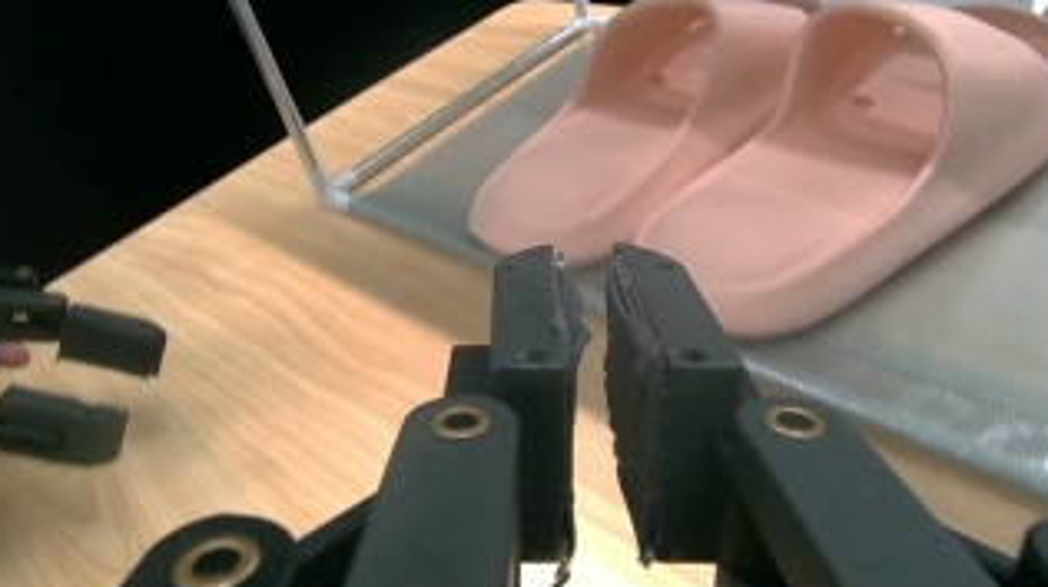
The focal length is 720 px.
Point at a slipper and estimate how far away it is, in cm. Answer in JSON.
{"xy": [946, 154], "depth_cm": 27.9}
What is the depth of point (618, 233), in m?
0.325
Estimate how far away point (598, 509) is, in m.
0.246
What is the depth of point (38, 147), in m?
0.995
